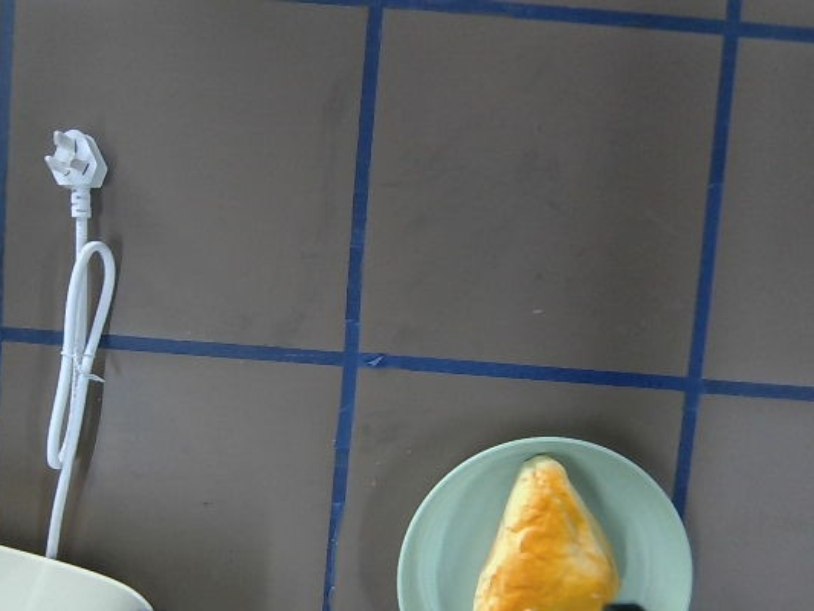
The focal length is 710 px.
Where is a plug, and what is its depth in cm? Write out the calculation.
Pixel: (75, 164)
Opposite edges: (45, 159), (103, 159)
Apparent size = 103 - 45 = 58 px
True size ≈ 3.6 cm
Distance from the camera = focal length · true size / apparent size = 710 · 3.6 / 58 = 44.1 cm
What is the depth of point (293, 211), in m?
0.477
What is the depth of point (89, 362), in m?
0.480
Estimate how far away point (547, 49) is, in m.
0.466
